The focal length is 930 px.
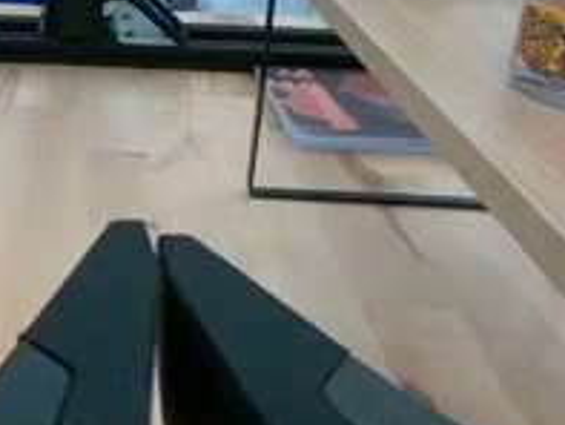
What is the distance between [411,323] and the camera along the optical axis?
46.1 centimetres

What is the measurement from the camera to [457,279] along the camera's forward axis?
1.656 ft

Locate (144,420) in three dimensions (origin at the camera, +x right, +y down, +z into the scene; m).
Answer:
(-0.010, 0.014, 0.065)

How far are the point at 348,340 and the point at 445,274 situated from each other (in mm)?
91

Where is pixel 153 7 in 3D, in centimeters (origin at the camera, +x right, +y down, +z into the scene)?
(-10.8, -17.3, 77.5)

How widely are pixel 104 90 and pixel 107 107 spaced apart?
1.39 inches

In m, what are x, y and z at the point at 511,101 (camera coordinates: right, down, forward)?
(0.067, -0.034, 0.301)

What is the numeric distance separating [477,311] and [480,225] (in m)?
0.097

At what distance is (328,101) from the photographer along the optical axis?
702 mm

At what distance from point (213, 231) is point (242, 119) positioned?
175 mm

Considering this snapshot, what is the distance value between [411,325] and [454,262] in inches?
2.91

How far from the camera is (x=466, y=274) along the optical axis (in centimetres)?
51.3

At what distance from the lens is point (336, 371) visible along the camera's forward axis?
0.076m

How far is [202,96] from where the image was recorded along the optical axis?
70.3 cm

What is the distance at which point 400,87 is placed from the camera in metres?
0.321

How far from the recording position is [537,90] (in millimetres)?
304

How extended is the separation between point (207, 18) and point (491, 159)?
66.3 centimetres

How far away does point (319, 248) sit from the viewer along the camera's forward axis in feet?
1.687
